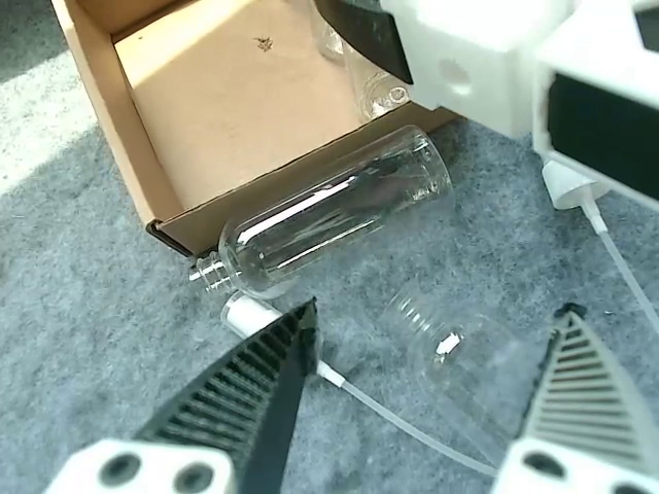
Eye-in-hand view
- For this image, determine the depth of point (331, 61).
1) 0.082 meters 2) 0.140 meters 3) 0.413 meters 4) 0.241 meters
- 4
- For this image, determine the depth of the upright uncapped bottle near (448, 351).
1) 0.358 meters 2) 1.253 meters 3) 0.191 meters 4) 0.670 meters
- 3
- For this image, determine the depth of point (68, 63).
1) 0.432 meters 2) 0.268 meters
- 2
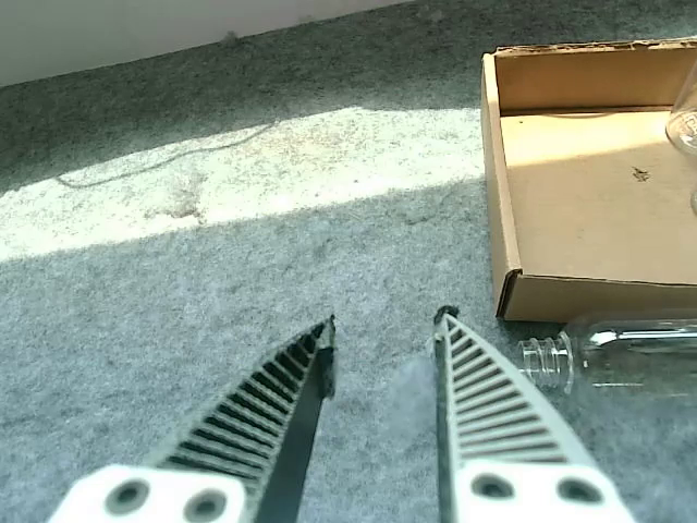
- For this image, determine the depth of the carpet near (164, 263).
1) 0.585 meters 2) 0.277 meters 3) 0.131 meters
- 2
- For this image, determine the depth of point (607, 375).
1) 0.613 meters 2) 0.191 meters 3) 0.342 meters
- 2
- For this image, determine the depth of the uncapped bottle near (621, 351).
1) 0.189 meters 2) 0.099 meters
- 1
